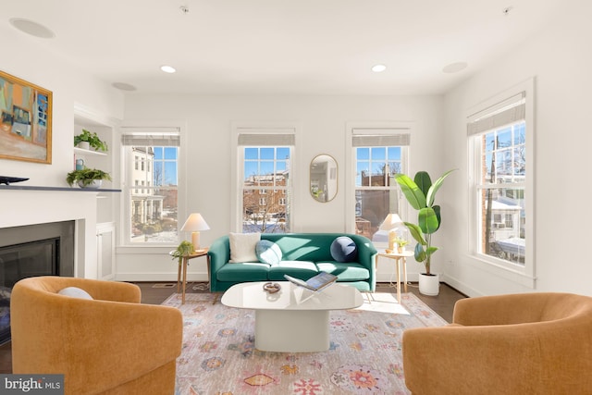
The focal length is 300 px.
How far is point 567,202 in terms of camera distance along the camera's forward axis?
244 centimetres

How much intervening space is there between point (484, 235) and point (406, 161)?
143cm

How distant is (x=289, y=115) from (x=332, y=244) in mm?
1956

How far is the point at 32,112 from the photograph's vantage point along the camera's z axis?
2887mm

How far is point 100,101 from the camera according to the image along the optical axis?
387 cm

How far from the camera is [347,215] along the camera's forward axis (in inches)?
172

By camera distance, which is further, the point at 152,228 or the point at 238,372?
the point at 152,228

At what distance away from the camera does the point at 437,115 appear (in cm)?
440

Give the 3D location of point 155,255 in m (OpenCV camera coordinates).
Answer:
(-2.03, 0.84, 4.36)

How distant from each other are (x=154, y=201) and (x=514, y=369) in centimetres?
446

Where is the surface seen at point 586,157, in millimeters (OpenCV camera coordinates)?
(2186, -299, 2264)

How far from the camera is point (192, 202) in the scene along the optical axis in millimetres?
4375

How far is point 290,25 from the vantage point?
8.49ft

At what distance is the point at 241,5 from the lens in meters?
2.32

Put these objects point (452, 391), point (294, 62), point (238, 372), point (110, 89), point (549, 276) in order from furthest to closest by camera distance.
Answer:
point (110, 89) > point (294, 62) > point (549, 276) > point (238, 372) > point (452, 391)

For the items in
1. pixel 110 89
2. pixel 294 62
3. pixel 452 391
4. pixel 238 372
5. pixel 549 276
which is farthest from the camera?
pixel 110 89

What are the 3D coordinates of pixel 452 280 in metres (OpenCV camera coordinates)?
(2.15, 1.14, 4.14)

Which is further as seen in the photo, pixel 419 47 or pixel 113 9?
pixel 419 47

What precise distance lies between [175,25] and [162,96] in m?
1.99

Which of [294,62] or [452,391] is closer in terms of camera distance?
[452,391]

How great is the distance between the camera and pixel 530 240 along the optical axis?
281cm

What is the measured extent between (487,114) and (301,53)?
7.29ft

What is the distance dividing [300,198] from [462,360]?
10.6ft
